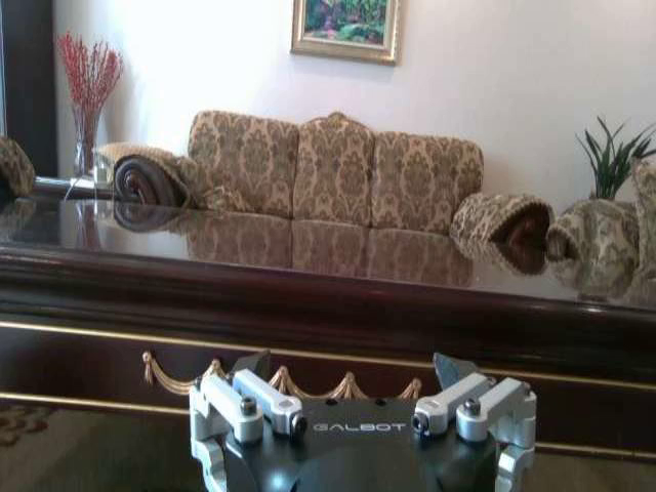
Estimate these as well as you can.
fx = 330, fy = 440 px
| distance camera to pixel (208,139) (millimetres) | 2291 |
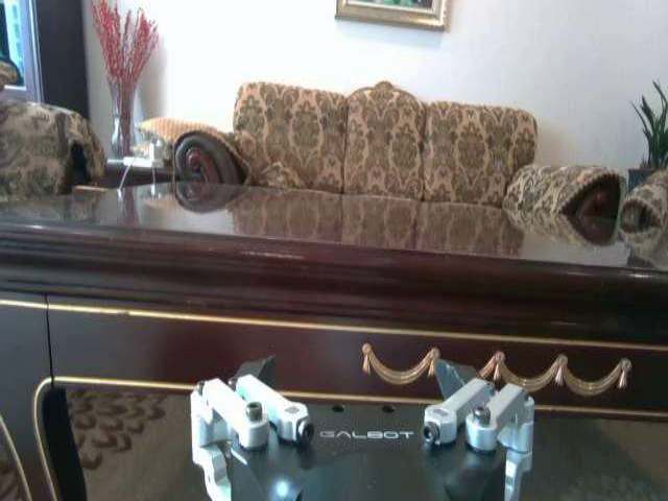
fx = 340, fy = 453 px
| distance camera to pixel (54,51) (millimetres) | 2205 |
